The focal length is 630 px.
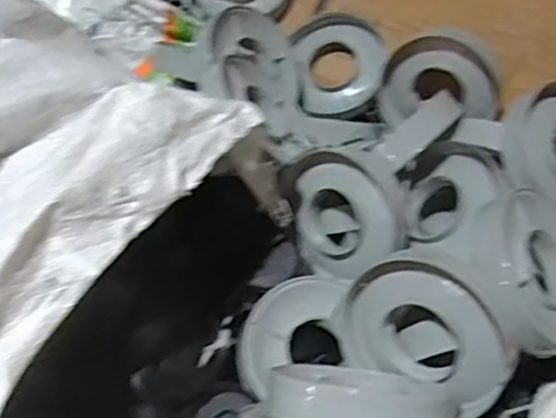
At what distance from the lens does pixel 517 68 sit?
0.917 meters

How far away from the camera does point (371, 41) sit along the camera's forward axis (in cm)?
90.9

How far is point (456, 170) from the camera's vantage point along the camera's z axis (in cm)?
71.7

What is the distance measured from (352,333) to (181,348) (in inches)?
6.65

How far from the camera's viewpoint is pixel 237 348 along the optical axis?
630 millimetres

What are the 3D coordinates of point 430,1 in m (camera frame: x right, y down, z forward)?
(0.223, -0.303, 0.929)

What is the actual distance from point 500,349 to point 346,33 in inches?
20.86

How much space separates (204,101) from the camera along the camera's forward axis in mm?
576

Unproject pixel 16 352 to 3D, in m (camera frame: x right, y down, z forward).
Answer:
(-0.184, 0.101, 0.446)

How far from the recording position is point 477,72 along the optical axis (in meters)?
0.801

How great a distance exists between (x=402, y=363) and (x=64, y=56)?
450 millimetres

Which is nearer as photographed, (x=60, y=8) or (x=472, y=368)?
(x=472, y=368)

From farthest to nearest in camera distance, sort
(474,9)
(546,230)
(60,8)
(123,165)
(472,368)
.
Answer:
1. (60,8)
2. (474,9)
3. (546,230)
4. (472,368)
5. (123,165)

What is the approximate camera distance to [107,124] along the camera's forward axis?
53.2 centimetres

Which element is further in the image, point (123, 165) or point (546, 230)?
point (546, 230)

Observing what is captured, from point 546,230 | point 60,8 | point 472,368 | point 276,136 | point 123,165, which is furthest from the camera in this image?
point 60,8

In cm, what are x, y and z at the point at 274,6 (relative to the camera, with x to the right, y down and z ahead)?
(-0.6, -31.1, 98.1)

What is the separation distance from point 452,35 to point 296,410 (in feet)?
1.750

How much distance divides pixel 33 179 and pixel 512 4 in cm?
70.6

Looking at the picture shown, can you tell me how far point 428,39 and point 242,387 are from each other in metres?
0.507

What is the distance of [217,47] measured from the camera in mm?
820

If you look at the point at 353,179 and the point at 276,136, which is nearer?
the point at 353,179

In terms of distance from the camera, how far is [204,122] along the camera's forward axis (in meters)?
0.562
